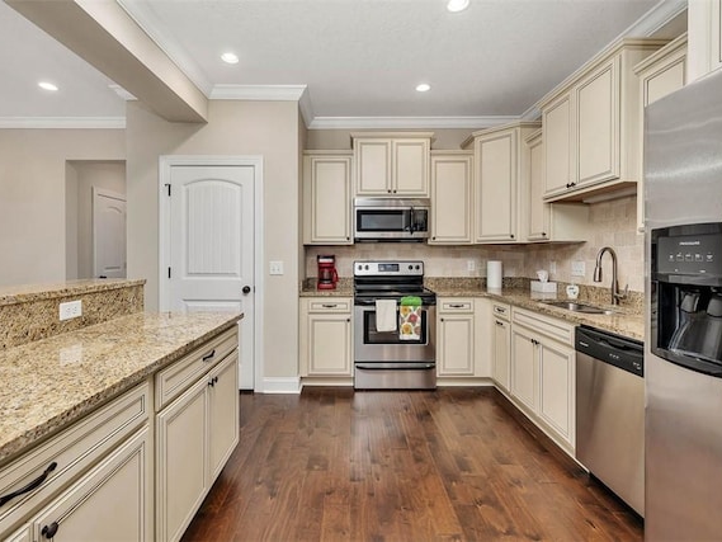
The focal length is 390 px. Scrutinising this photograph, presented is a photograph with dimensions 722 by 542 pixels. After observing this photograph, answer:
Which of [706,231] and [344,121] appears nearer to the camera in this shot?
[706,231]

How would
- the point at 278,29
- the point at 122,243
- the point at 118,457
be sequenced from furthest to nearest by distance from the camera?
the point at 122,243
the point at 278,29
the point at 118,457

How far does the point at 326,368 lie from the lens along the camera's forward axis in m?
3.61

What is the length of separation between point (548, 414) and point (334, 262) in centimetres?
235

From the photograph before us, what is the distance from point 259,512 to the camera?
73.0 inches

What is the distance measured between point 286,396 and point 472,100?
126 inches

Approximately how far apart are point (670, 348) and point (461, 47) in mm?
2333

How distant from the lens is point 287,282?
349cm

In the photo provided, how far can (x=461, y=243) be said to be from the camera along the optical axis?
13.0 ft

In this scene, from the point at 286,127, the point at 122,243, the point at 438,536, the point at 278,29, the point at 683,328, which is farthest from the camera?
the point at 122,243

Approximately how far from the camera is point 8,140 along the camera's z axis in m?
4.18

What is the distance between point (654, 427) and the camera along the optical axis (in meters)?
1.41

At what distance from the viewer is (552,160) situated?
3004 millimetres

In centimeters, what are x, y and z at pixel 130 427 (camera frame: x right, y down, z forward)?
(-70, 47, 116)

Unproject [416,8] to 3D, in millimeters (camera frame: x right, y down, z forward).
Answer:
(328, -1555, 2329)

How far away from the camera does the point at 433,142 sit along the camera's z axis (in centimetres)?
419

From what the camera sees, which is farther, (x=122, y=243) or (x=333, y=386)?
(x=122, y=243)

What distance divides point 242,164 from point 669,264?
10.2 feet

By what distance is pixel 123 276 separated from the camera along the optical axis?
555 cm

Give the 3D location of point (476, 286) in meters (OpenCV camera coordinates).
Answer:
(1.23, 0.16, 4.23)

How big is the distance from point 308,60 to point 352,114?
3.78ft

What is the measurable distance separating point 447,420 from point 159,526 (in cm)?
210

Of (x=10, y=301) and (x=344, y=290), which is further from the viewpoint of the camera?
(x=344, y=290)
